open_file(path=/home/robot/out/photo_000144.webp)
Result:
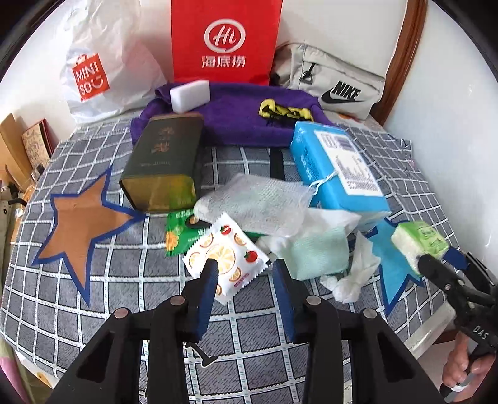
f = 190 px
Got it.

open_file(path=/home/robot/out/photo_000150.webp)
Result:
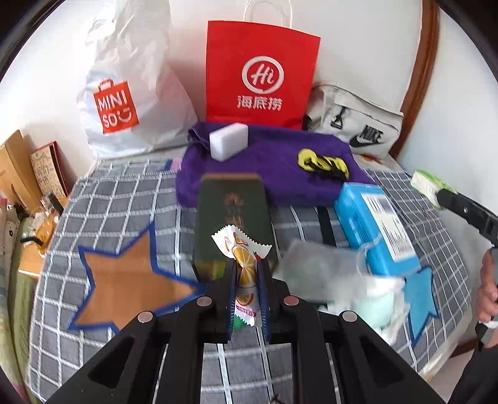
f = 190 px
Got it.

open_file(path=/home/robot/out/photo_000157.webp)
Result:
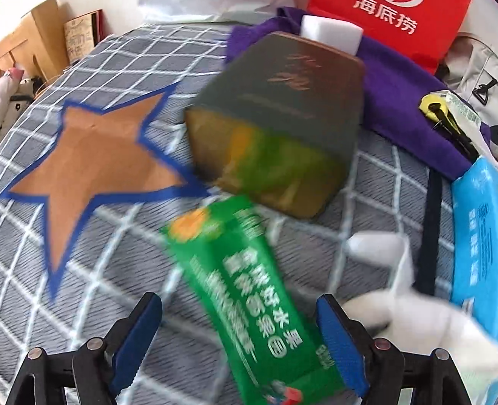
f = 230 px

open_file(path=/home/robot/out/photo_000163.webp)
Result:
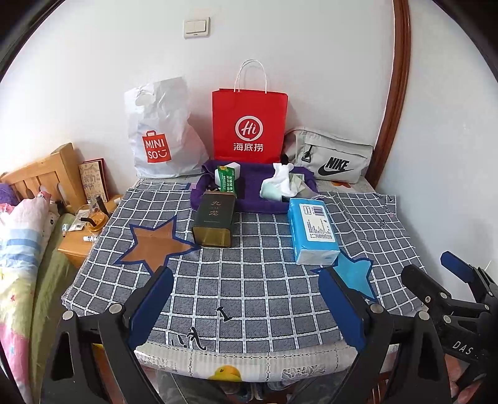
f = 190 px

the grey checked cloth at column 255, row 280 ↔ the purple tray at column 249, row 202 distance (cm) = 19.8
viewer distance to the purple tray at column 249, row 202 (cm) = 47.3
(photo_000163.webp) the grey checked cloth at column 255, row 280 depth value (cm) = 35.3
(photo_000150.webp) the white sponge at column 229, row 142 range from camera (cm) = 32.4
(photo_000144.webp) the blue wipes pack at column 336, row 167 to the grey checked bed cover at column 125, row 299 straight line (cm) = 26.5
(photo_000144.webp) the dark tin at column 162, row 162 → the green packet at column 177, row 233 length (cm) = 7.4
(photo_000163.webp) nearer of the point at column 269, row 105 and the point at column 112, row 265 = point at column 112, row 265
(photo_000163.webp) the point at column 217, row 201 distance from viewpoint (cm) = 42.2
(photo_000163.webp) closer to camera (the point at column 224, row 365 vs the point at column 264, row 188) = point at column 224, row 365
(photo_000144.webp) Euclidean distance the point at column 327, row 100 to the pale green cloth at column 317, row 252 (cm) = 42.8
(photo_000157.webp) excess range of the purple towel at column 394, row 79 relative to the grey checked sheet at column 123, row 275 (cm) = 13.7
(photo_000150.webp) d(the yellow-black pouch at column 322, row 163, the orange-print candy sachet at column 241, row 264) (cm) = 30.8
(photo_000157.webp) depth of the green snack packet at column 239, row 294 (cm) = 10.1
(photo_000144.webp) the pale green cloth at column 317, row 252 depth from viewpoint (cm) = 16.4
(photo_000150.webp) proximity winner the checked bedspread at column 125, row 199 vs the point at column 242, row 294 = point at column 242, row 294
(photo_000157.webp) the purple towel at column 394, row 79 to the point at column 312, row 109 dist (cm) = 27.1
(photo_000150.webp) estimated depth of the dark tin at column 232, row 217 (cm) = 19.0
